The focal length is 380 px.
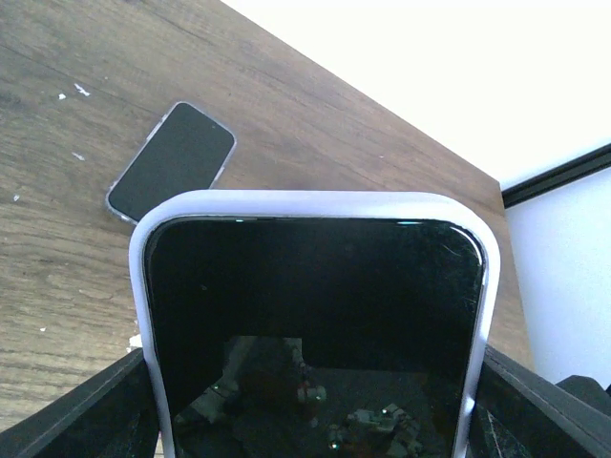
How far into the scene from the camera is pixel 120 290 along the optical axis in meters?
0.304

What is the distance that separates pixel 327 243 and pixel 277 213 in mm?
11

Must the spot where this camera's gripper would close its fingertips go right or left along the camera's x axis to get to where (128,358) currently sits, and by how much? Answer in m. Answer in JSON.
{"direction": "left", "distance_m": 0.042}

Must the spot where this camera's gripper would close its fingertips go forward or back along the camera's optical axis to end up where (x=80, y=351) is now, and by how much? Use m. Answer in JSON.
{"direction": "forward", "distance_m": 0.178}

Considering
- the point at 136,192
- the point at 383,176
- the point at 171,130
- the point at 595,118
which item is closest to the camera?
the point at 136,192

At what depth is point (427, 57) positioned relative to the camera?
1.804 feet

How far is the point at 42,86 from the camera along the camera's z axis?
1.067ft

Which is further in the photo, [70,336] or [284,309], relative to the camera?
[70,336]

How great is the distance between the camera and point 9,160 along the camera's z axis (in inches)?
11.42

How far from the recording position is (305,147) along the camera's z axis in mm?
489

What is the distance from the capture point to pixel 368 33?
0.525 metres

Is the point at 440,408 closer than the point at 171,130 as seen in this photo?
Yes

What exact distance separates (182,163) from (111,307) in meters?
0.149

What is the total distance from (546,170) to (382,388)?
826 millimetres

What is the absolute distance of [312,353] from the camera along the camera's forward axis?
80 mm

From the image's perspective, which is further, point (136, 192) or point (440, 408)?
point (136, 192)

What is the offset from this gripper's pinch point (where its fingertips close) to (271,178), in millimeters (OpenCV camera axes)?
(-45, -97, 342)

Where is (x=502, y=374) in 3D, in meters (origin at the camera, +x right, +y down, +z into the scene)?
(0.038, 0.028, 0.073)

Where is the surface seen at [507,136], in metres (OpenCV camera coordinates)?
(0.361, -0.174, 0.677)

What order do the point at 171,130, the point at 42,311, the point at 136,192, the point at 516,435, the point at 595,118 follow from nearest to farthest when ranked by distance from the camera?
the point at 516,435
the point at 42,311
the point at 136,192
the point at 171,130
the point at 595,118

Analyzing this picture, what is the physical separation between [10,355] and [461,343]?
298 mm

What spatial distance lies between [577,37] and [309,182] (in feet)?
1.364

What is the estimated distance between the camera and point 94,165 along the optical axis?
1.071ft

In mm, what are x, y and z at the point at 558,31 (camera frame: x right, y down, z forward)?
(335, -269, 497)

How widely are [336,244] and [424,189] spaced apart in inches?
22.75

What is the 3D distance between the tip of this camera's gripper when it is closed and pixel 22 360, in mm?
258

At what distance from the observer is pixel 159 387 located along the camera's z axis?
8.1 centimetres
